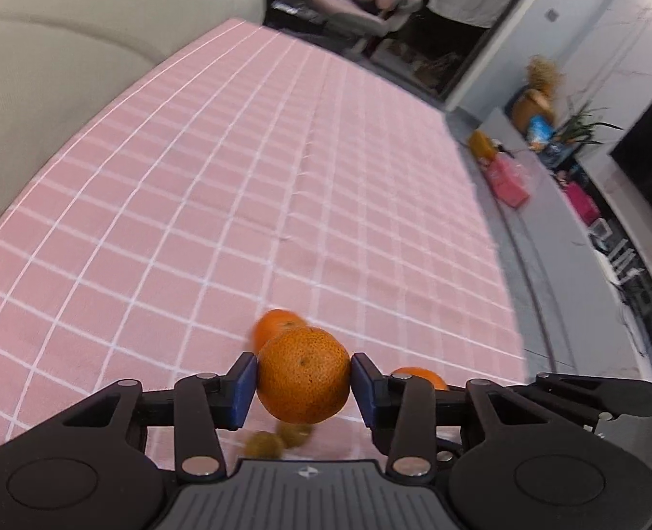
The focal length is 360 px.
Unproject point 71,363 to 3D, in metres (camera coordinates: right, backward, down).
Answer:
(-0.163, -0.183, 0.063)

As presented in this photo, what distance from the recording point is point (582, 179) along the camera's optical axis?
1830mm

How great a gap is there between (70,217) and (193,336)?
14.8 cm

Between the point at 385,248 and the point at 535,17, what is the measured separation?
2.882 m

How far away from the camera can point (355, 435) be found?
24.9 cm

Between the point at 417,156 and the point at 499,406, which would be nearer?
the point at 499,406

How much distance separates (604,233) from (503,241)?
641mm

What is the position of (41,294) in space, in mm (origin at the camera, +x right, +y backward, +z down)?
(-201, -196, 20)

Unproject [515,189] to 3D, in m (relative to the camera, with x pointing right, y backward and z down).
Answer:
(1.103, -1.850, -0.443)

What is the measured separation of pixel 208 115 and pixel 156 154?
113 mm

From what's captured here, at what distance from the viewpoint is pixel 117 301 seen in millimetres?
225

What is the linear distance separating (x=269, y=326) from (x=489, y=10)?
11.296 feet

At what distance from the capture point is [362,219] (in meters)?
0.414

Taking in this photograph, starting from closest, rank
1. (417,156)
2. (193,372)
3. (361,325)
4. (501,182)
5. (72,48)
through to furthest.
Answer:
(193,372) → (361,325) → (72,48) → (417,156) → (501,182)

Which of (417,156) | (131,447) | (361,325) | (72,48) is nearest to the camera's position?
(131,447)

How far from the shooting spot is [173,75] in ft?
1.439

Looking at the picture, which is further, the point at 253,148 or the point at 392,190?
the point at 392,190

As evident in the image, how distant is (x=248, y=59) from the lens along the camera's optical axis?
577 millimetres

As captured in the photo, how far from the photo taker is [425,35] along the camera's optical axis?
299.1cm

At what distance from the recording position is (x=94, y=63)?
1.310ft

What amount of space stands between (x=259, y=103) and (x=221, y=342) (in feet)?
1.224

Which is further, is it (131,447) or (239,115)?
(239,115)

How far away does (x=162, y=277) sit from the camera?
0.254 meters
